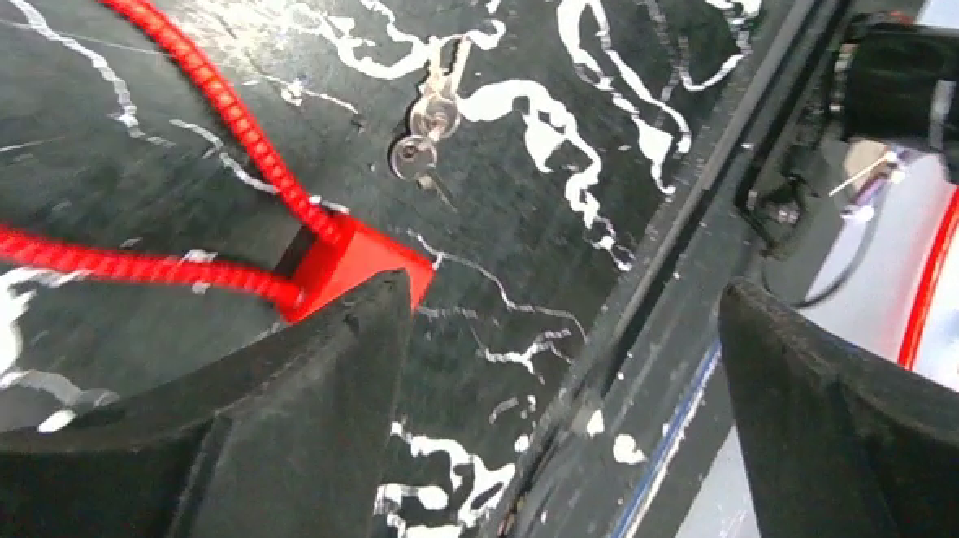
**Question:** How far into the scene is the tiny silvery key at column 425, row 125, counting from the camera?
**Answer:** The depth is 22.0 cm.

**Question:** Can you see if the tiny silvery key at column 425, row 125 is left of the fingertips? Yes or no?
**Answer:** Yes

